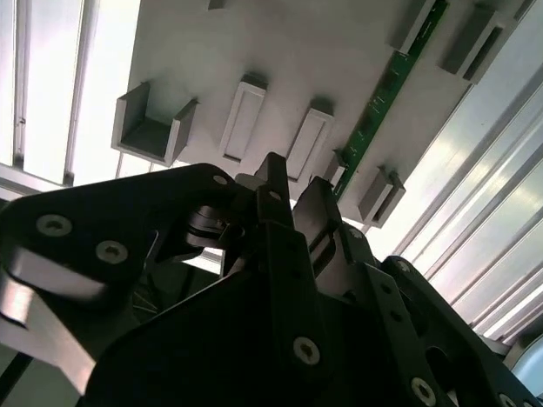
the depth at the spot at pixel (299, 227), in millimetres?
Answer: It's roughly 146 millimetres from the lens.
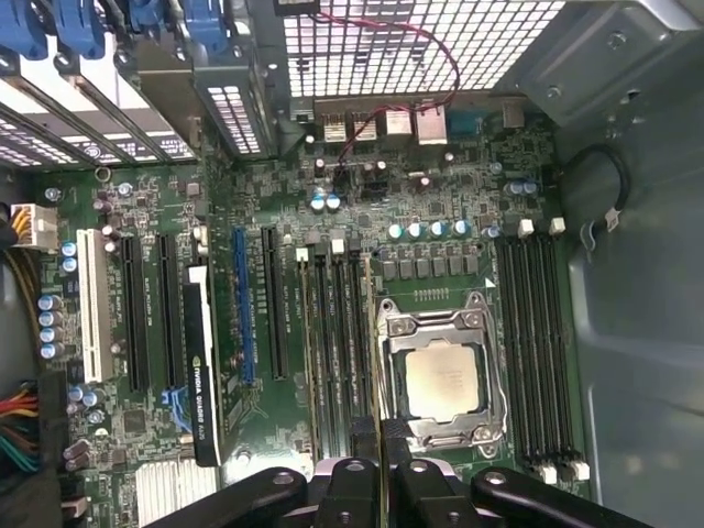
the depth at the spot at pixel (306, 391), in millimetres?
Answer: It's roughly 261 millimetres from the lens.
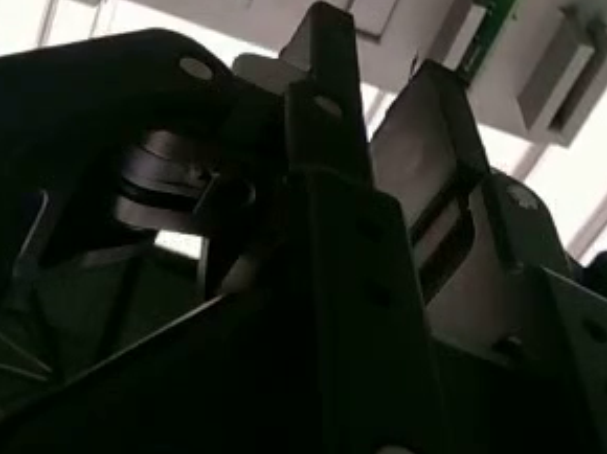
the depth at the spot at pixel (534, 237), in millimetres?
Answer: It's roughly 118 millimetres from the lens.
